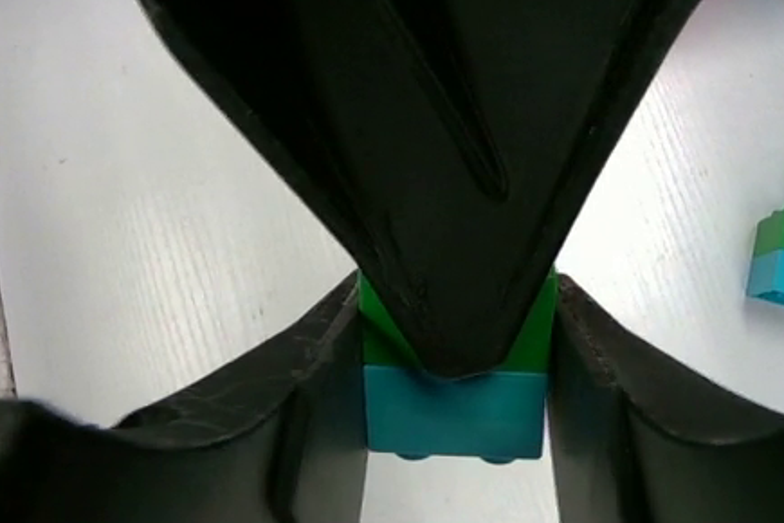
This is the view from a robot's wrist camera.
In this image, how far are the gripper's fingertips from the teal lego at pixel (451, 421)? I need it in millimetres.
32 mm from the fingertips.
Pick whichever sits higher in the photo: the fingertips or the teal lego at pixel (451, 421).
The fingertips are higher in the photo.
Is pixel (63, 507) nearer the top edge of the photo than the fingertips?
No.
